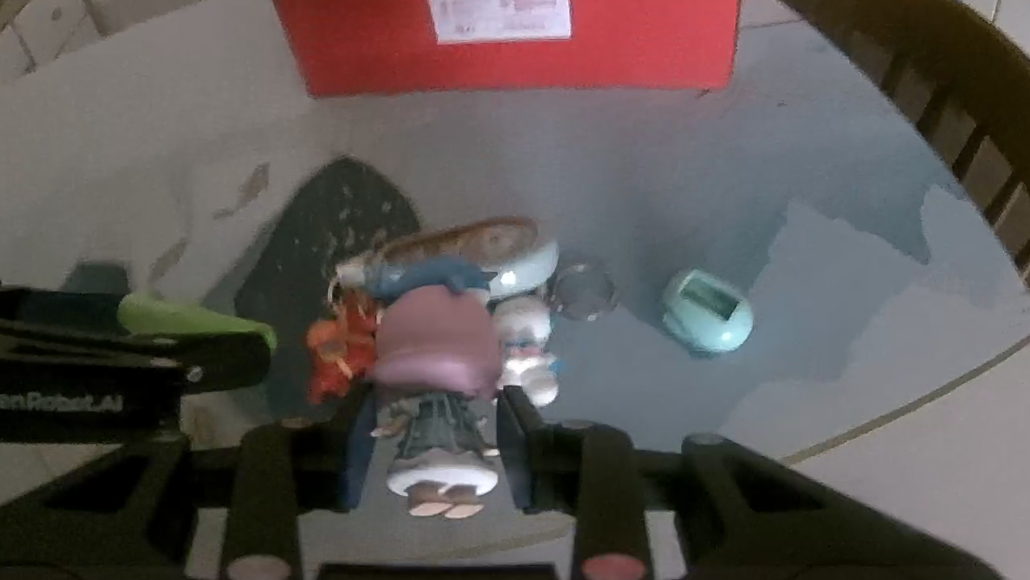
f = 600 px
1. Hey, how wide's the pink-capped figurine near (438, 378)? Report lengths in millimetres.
About 33mm.
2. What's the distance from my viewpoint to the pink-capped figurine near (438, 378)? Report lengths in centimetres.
Approximately 14.8cm.
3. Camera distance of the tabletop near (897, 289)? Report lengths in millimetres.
216mm.
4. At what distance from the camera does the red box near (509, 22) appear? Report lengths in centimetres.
The depth is 31.7cm.
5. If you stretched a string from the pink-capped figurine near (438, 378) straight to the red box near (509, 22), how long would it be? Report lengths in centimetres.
Straight line: 23.7cm.
